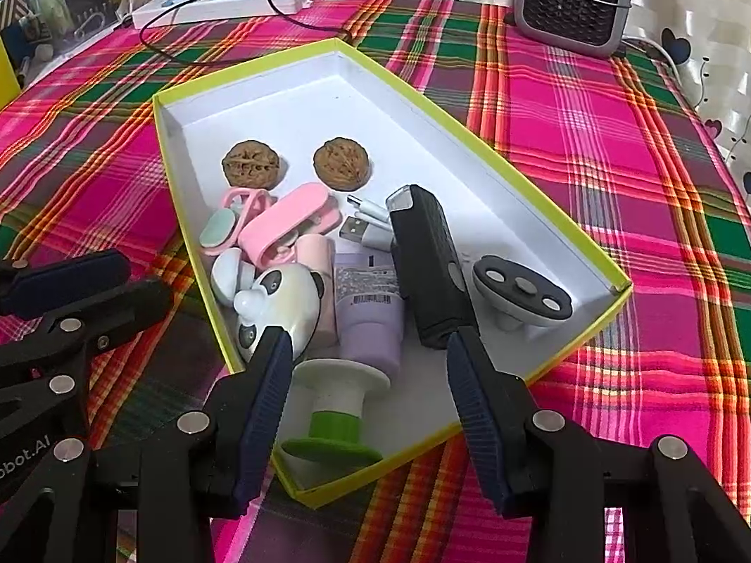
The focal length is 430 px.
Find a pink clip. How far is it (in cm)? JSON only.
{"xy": [307, 211], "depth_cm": 19.7}
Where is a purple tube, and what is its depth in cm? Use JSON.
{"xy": [367, 291], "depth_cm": 17.4}
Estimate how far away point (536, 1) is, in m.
0.369
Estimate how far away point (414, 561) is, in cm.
11.7
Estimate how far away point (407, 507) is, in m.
0.132
